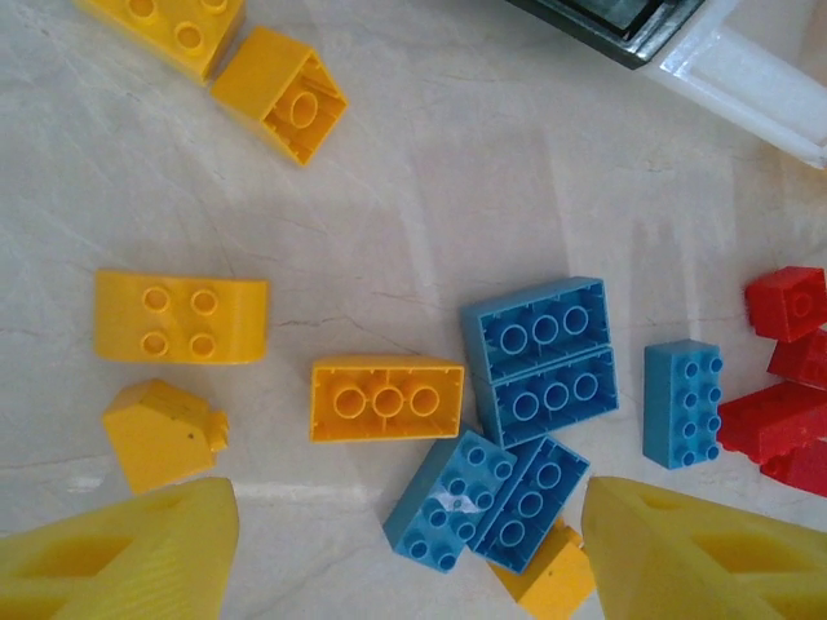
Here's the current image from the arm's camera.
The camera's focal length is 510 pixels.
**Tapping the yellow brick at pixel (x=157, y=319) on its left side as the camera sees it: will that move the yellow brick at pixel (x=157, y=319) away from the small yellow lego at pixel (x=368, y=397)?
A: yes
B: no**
B: no

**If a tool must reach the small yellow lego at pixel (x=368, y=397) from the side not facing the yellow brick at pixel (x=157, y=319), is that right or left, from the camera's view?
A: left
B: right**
B: right

